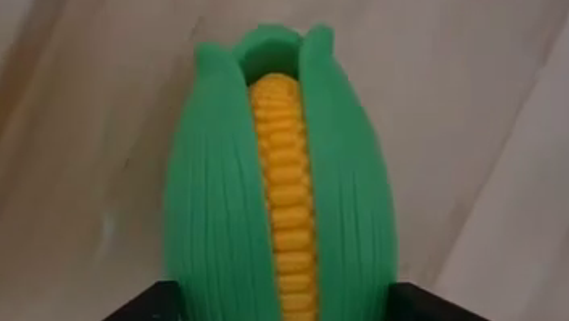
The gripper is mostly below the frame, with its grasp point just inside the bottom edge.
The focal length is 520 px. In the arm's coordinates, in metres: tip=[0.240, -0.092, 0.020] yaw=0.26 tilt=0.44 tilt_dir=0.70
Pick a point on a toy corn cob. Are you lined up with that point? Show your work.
Toy corn cob: at (281, 255)
Spot straight below the gripper: (284, 311)
Gap right in the picture ≈ -0.005 m
Gap up in the picture ≈ 0.015 m
Picture right, in the arm's axes = (cos(yaw), sin(yaw)) = (cos(0.26), sin(0.26)) = (0.966, 0.257)
Picture up, in the arm's axes = (-sin(yaw), cos(yaw)) = (-0.257, 0.966)
Move = gap right × picture right + gap up × picture up = -0.005 × (0.966, 0.257) + 0.015 × (-0.257, 0.966) = (-0.009, 0.013) m
Goal = tip + move = (0.240, -0.092) + (-0.009, 0.013) = (0.231, -0.079) m
Distance to move = √((-0.009)² + 0.013²) = 0.016 m
Lined up (within 0.02 m)? 0.016 < 0.02, so yes
